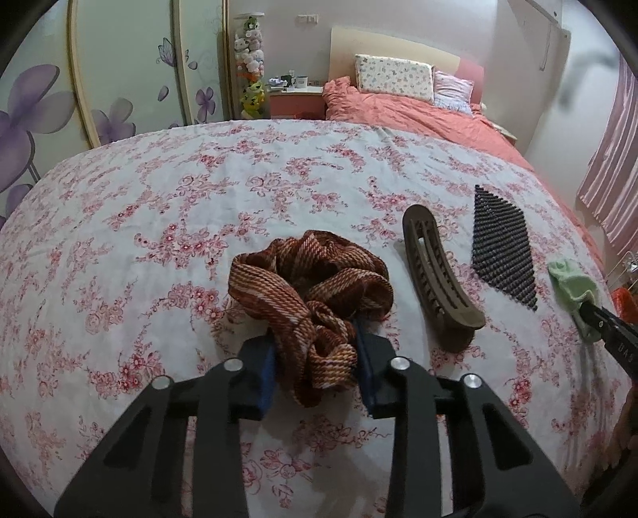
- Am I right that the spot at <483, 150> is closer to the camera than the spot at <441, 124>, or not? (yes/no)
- Yes.
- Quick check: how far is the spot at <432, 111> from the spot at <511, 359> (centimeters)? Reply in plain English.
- About 186.8 centimeters.
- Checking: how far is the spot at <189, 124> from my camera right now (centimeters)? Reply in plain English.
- That's 123.9 centimeters.
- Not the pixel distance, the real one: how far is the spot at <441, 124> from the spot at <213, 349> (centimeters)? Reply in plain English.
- Approximately 168.0 centimeters.
